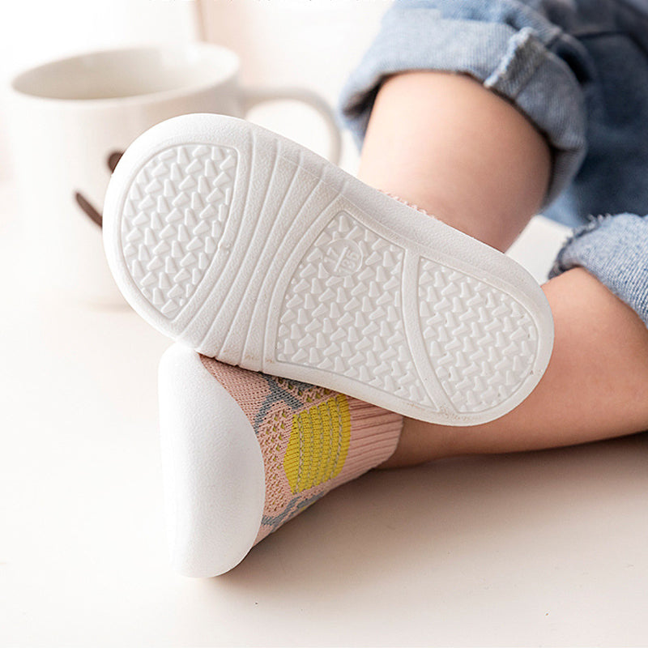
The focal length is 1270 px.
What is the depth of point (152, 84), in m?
0.520
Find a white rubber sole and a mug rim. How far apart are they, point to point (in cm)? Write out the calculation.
White rubber sole: pixel (317, 276), depth ~ 33.9 cm
Mug rim: pixel (138, 96), depth ~ 50.9 cm
Offset in the image plane ~ 10.7 cm
Depth offset = 50.9 - 33.9 = 17.0 cm
Distance = sqrt(offset in the image plane**2 + depth offset**2) = sqrt(10.7**2 + 17.0**2) = 20.1 cm
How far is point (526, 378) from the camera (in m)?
0.350
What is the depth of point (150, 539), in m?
0.364
